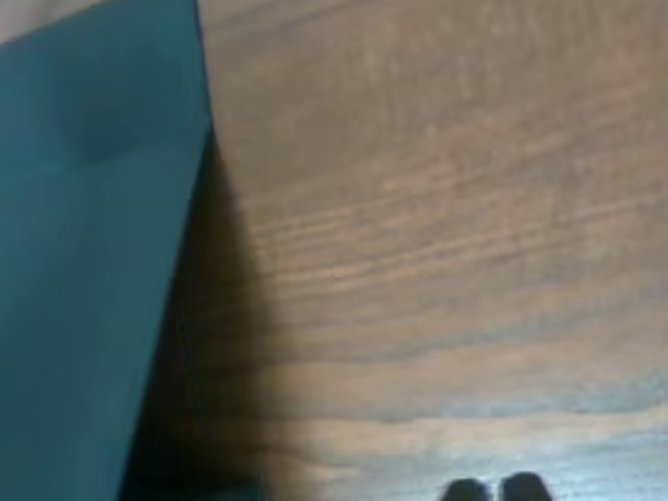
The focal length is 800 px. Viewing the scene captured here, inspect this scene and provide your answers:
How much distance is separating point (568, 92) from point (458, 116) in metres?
0.05

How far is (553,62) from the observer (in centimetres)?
29.3

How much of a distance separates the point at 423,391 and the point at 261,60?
0.544 ft

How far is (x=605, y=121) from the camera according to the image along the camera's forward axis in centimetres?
28.1

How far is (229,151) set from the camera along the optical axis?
1.254ft

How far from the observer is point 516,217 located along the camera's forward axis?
11.86 inches

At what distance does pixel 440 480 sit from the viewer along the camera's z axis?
1.049 feet

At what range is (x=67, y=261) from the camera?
0.40 meters

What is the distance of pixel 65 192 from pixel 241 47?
4.77 inches

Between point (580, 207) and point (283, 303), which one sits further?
point (283, 303)

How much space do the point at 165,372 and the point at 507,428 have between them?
176 millimetres

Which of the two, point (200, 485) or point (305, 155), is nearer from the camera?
point (305, 155)

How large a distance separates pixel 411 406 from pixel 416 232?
7.1 cm

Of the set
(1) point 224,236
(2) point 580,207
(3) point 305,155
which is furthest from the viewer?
(1) point 224,236

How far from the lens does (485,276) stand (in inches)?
12.16

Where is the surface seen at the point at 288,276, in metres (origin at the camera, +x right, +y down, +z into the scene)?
(-0.018, 0.011, 0.363)

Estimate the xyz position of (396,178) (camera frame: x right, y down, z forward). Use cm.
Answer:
(2.7, -3.0, 33.2)

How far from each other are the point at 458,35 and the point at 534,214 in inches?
3.13

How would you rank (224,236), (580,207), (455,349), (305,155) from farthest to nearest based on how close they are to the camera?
(224,236) → (305,155) → (455,349) → (580,207)

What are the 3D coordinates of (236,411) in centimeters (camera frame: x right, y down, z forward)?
(-4.2, 7.3, 37.9)

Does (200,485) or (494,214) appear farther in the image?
(200,485)

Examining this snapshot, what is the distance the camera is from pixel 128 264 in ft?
1.21

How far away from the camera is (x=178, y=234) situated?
36.1 cm
